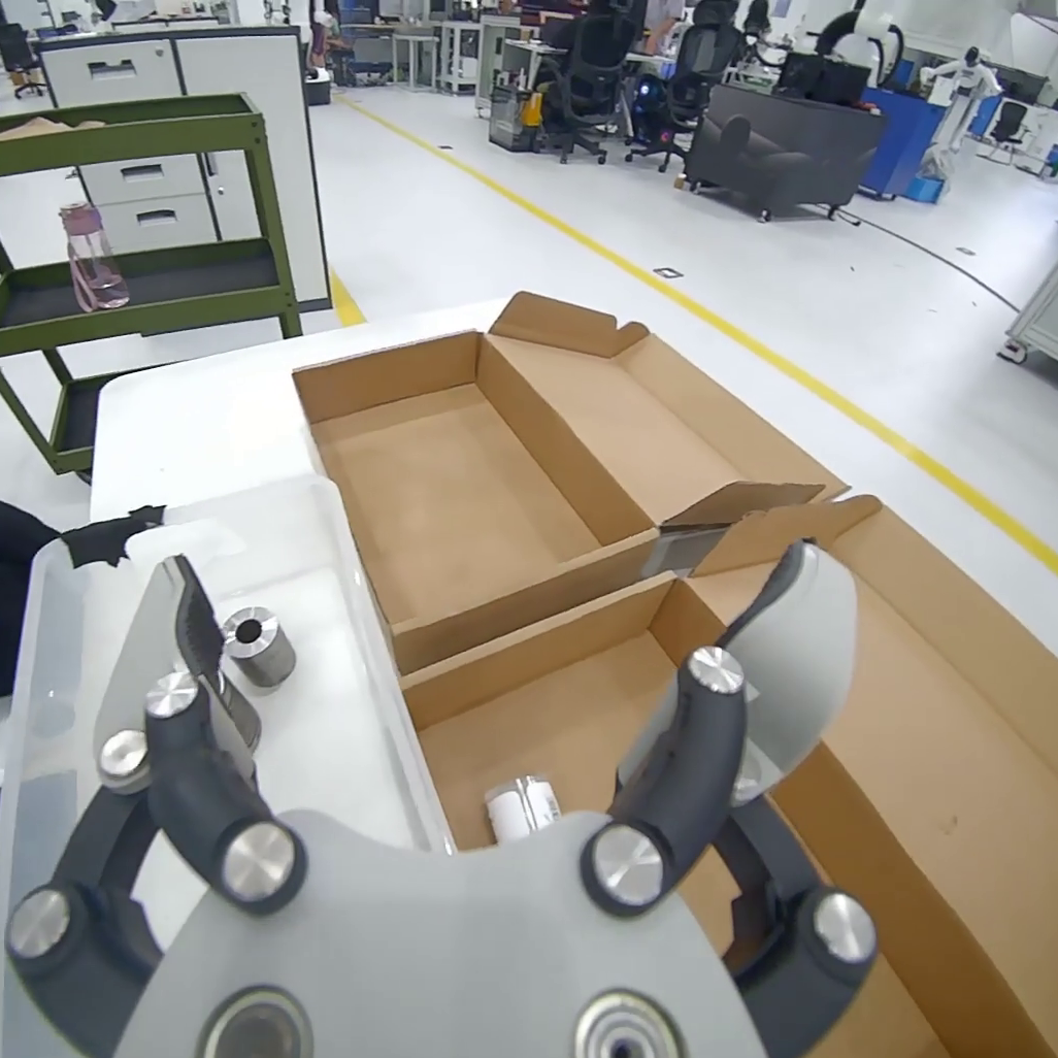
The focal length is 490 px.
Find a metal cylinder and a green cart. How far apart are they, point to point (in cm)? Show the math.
Metal cylinder: at (259, 643), depth: about 32.0 cm
Green cart: at (132, 135), depth: about 78.5 cm
Difference in the image plane: about 84.7 cm
Depth difference = 78.5 - 32.0 = 46.5 cm
Straight-line distance = sqrt(difference in the image plane^2 + depth difference^2) = sqrt(84.7^2 + 46.5^2) = 96.6 cm
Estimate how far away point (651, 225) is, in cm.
255.9
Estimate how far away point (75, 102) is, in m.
1.260
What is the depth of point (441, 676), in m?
0.292
